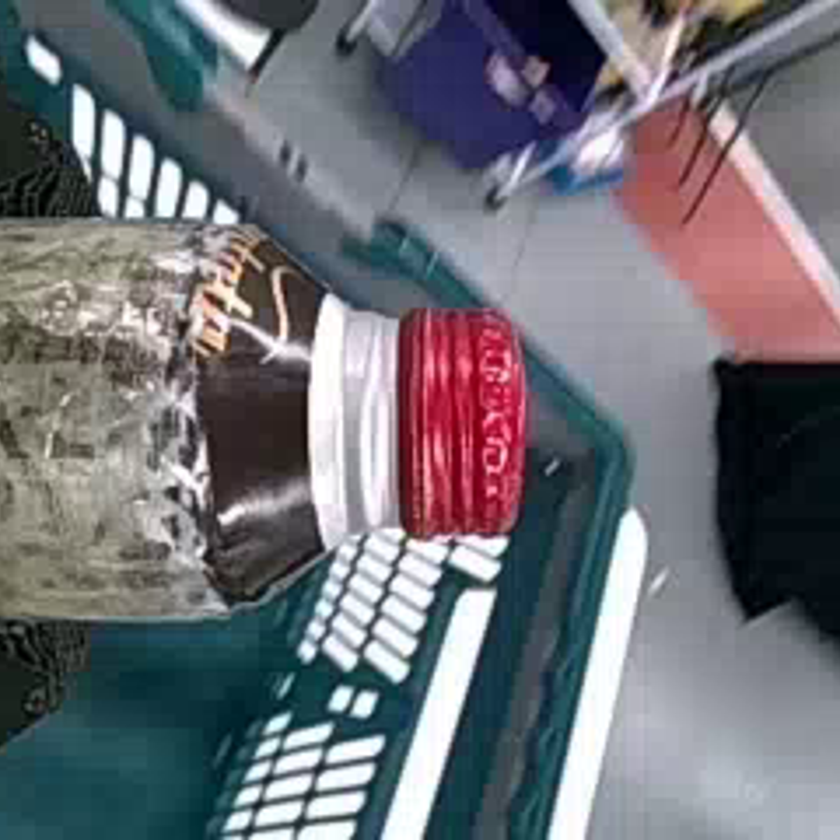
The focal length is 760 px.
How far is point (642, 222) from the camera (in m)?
2.538
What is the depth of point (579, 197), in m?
2.327
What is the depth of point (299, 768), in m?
0.418
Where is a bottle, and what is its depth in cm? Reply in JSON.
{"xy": [89, 418], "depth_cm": 11.7}
